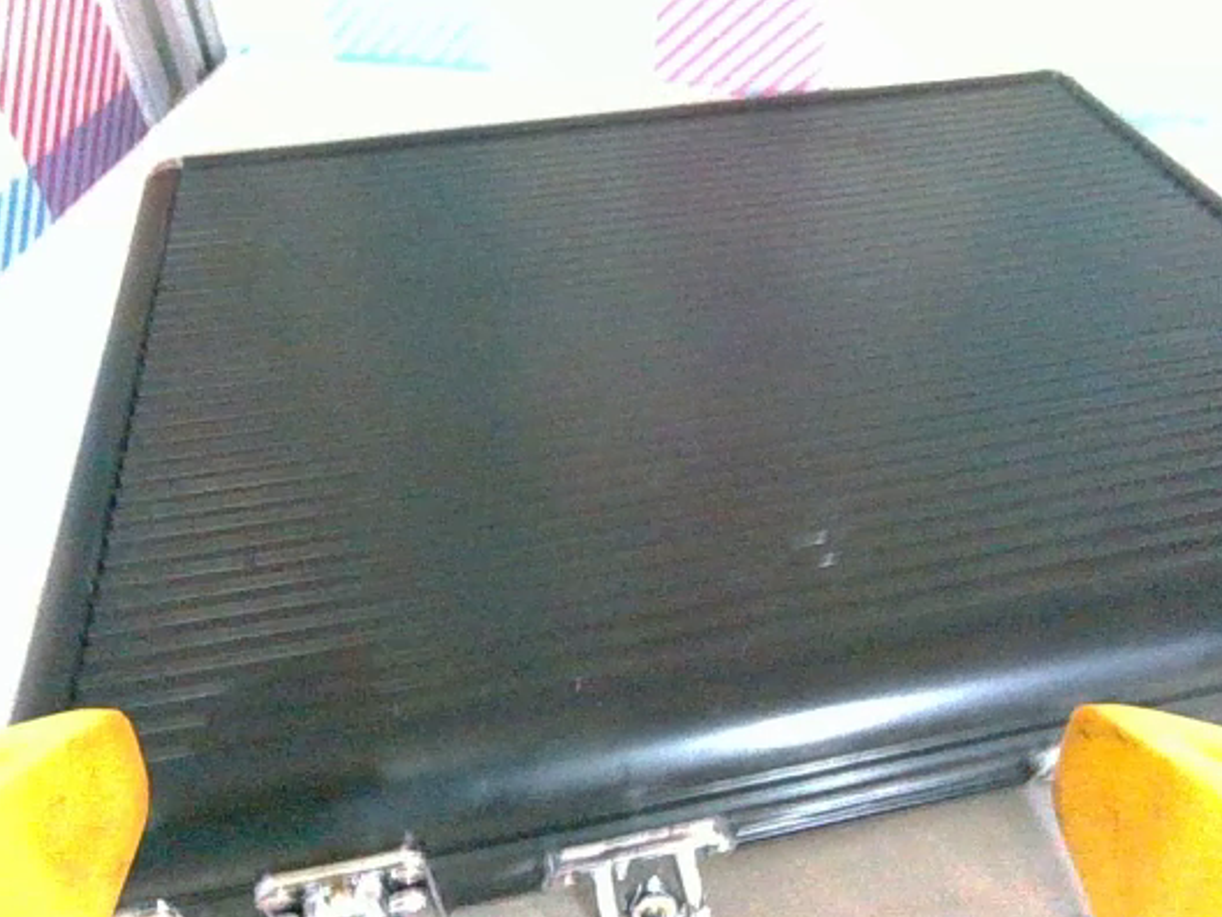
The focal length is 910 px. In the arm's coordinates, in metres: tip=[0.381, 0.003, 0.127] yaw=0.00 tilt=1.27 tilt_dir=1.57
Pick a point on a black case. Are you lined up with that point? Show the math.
Black case: pixel (563, 482)
Going straight down, the gripper lands at: (590, 913)
Error right in the picture ≈ -0.005 m
Error up in the picture ≈ 0.077 m
Picture right, in the arm's axes = (cos(yaw), sin(yaw)) = (cos(0.00), sin(0.00)) = (1.000, 0.000)
Picture up, in the arm's axes = (-sin(yaw), cos(yaw)) = (0.000, 1.000)
Move = error right × picture right + error up × picture up = -0.005 × (1.000, 0.000) + 0.077 × (0.000, 1.000) = (-0.005, 0.077) m
Goal = tip + move = (0.381, 0.003) + (-0.005, 0.077) = (0.376, 0.080) m
Length of the move = √((-0.005)² + 0.077²) = 0.077 m
Lined up (within 0.02 m)? 0.077 ≥ 0.02, so no
